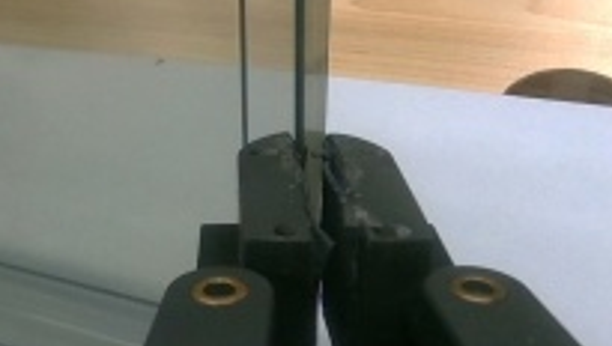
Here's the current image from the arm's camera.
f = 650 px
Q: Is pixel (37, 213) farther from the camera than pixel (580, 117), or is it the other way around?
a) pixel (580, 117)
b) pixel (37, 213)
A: a)
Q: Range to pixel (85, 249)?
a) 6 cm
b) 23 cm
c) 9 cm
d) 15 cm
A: d)
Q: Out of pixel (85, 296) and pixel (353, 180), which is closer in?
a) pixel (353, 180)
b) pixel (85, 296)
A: a)
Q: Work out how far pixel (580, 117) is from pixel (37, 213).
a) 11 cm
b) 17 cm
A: b)
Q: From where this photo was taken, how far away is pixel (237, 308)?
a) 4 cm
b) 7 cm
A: b)
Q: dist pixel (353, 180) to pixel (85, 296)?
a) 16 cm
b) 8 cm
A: b)
